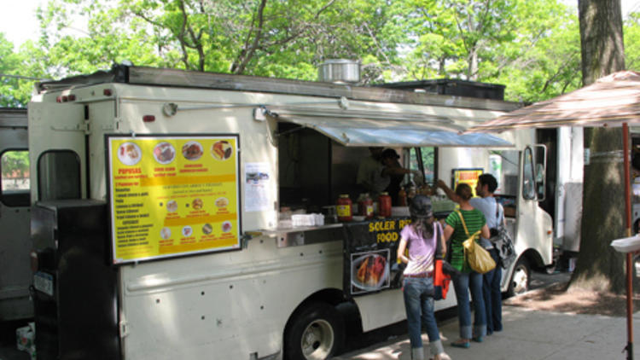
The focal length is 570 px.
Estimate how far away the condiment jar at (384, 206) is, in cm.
607.4
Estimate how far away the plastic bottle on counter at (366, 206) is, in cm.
586.3
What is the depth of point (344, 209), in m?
5.598
